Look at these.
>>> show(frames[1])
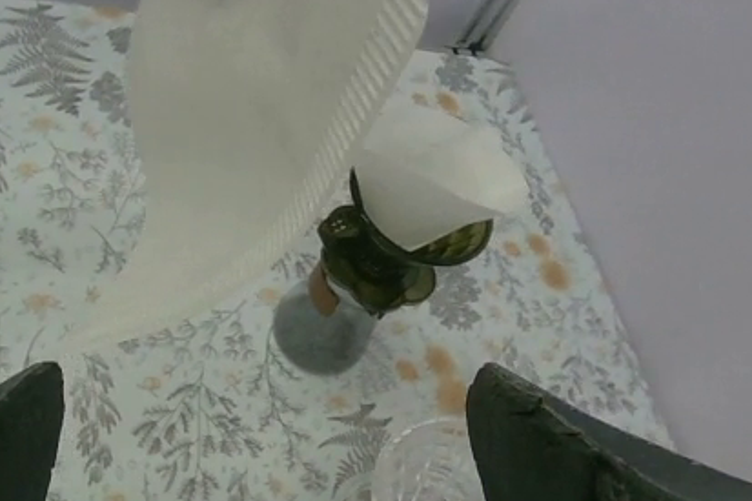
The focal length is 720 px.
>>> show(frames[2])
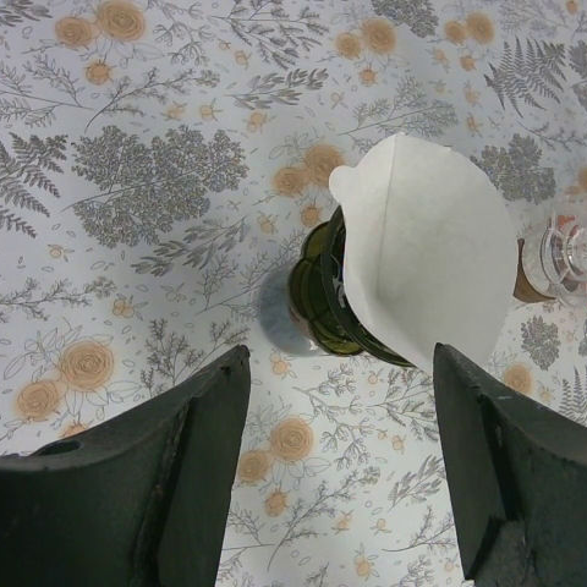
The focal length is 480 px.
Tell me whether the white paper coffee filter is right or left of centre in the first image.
left
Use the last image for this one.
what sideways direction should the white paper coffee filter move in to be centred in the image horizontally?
left
